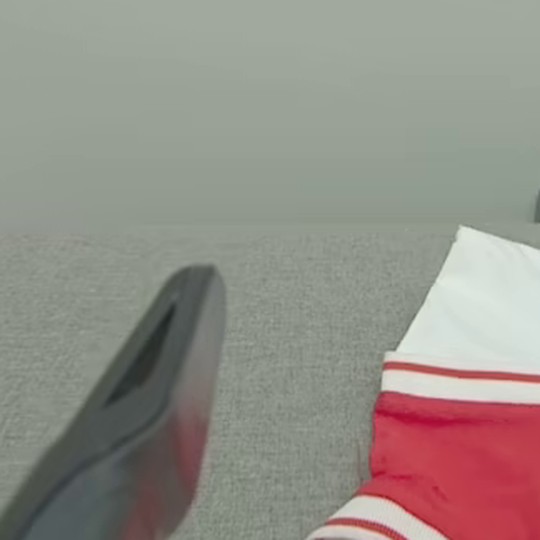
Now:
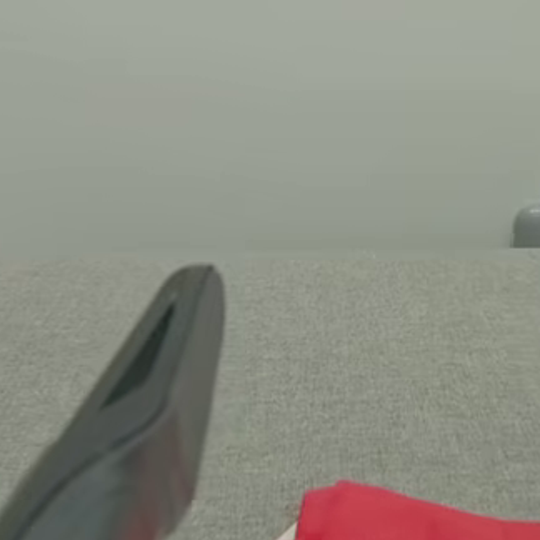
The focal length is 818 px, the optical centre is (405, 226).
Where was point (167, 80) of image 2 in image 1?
[199, 56]
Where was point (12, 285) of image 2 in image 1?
[64, 255]
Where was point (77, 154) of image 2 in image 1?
[111, 127]
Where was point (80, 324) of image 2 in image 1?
[132, 291]
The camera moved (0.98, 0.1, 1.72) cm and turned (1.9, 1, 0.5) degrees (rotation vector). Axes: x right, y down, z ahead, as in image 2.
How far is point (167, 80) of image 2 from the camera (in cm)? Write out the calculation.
Match in image 1: (199, 56)
Lens distortion: small
With the camera's turn undone = (199, 56) rotated by (-1.9, -1, -0.5) degrees = (184, 85)
Disparity in x = 184 - 167 = 17 px
Pixels from centre = 184 - 405 = -221 px
Depth = (focal length * move right - pixels from centre * move ahead) / disparity = (818 * 0.98 - (-221) * 1.72) / 17 = (801.64 - (-380.12)) / 17 = 1181.76 / 17 = 69.5 cm
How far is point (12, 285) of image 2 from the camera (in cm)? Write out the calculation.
Match in image 1: (64, 255)
Lens distortion: small
With the camera's turn undone = (64, 255) rotated by (-1.9, -1, -0.5) degrees = (47, 286)
Disparity in x = 47 - 12 = 35 px
Pixels from centre = 47 - 405 = -358 px
Depth = (focal length * move right - pixels from centre * move ahead) / disparity = (818 * 0.98 - (-358) * 1.72) / 35 = (801.64 - (-615.76)) / 35 = 1417.4 / 35 = 40.5 cm
